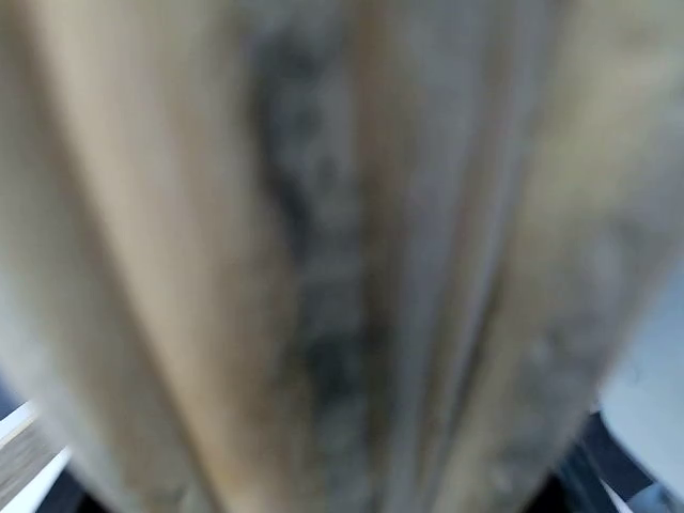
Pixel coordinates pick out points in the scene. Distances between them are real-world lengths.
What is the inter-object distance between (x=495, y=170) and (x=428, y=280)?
20 mm

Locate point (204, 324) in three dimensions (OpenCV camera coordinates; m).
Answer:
(-0.022, 0.008, 0.052)

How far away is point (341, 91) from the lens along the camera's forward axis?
50mm

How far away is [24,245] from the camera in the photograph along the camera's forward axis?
50 mm

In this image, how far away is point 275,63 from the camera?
49 millimetres

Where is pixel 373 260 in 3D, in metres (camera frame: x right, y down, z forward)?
(0.005, -0.002, 0.053)

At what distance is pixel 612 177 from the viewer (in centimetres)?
5.4

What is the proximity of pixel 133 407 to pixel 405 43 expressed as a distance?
6.8 cm

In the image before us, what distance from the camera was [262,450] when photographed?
0.173ft

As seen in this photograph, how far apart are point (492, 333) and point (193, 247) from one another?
0.049m

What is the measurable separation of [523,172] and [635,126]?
0.073ft

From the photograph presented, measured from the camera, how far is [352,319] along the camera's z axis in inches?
2.11

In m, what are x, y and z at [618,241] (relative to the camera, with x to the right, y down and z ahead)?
(0.049, -0.006, 0.057)

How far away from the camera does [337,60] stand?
0.049 meters

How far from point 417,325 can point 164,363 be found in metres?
0.041

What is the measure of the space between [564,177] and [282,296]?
0.160ft

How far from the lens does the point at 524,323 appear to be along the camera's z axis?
0.169 ft

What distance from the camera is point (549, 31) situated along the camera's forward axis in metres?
0.048
